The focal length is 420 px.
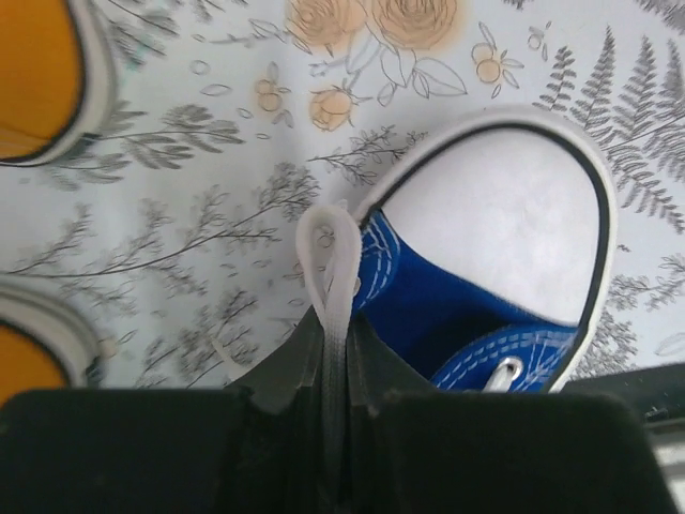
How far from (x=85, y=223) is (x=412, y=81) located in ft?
0.505

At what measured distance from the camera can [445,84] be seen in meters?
0.182

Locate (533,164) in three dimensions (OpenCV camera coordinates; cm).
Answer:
(5.3, -2.8, 11.6)

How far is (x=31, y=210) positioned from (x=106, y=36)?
7.9cm

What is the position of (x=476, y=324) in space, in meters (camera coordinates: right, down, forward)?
(0.040, 0.019, 0.127)

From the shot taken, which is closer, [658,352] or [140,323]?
[140,323]

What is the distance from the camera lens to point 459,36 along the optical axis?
180mm

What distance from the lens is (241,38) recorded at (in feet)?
0.568

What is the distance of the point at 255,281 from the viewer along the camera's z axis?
0.186 metres

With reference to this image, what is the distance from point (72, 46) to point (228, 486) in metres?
0.166

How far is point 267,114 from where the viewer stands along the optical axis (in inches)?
6.99

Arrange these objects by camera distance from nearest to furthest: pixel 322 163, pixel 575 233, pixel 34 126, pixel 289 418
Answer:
pixel 289 418 < pixel 575 233 < pixel 34 126 < pixel 322 163

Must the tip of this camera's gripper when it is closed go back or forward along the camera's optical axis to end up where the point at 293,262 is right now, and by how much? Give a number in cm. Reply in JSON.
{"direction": "forward", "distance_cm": 3.7}

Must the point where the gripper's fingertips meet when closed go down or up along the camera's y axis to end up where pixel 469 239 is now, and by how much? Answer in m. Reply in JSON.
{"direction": "up", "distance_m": 0.026}

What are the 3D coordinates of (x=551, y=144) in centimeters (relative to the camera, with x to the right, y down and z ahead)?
(5.8, -3.3, 11.6)

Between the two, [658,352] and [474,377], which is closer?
[474,377]

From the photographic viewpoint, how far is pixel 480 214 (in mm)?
121

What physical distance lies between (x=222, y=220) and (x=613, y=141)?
0.183 meters

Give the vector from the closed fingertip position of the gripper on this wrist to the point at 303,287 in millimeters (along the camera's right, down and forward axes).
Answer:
(-15, -8, 39)

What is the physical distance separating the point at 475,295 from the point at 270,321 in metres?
0.098

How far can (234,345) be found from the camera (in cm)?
18.8

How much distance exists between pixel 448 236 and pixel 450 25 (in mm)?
112

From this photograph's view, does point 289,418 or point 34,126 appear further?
point 34,126

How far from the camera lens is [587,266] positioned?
0.119m

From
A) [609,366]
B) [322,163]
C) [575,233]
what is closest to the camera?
[575,233]

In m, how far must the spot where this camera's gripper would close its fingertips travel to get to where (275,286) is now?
0.047

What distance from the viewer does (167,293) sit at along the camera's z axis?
0.600 ft
